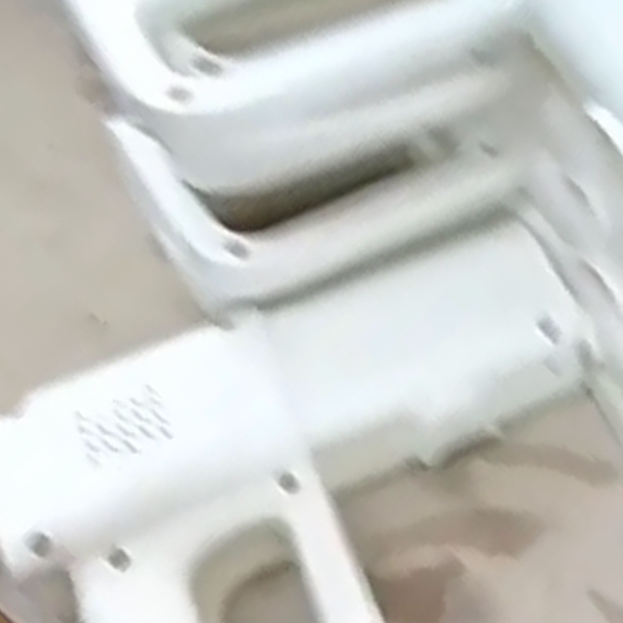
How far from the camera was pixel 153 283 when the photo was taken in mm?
518

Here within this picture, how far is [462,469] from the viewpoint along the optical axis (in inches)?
18.16

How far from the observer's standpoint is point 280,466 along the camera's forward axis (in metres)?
0.412

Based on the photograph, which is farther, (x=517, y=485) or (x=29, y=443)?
(x=517, y=485)

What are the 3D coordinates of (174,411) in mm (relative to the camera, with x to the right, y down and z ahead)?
(-44, 33, 410)

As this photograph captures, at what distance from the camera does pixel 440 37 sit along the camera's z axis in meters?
0.369

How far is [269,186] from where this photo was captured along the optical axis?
42.1 centimetres

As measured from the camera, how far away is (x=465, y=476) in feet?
1.510

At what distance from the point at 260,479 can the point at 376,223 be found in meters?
0.100

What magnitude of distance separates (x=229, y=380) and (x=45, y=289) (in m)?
0.127

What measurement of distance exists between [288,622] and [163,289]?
0.505ft

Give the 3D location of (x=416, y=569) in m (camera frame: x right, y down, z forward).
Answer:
(0.039, 0.094, 0.443)

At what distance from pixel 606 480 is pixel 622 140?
16.3 cm

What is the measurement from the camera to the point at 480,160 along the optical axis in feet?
1.430

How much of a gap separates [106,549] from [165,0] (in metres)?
0.175

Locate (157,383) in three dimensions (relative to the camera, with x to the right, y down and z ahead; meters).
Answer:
(-0.051, 0.024, 0.414)

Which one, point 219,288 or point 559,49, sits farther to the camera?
point 219,288

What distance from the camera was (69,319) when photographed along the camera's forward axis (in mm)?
512

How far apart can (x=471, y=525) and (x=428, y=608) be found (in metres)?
0.035

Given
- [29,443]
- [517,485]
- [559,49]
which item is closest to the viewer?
[559,49]

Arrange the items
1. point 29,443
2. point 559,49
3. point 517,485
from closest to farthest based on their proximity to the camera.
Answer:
point 559,49
point 29,443
point 517,485

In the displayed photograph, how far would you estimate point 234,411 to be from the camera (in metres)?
0.413

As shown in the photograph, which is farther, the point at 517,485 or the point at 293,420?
the point at 517,485
